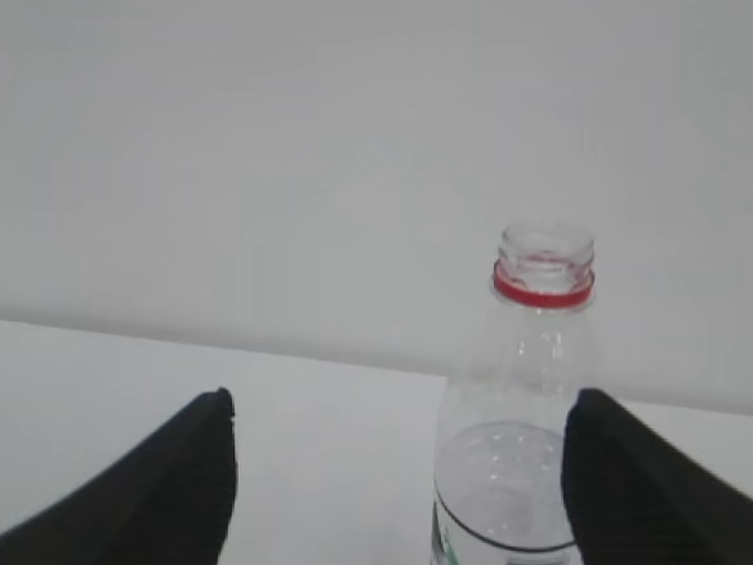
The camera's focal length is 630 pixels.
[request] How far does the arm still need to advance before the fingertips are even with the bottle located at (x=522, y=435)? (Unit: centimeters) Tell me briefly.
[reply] Something like 6.9cm.
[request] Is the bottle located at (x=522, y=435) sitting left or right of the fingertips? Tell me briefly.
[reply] The bottle located at (x=522, y=435)? right.
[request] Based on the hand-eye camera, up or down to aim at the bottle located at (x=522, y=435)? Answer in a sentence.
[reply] Move down in the image.
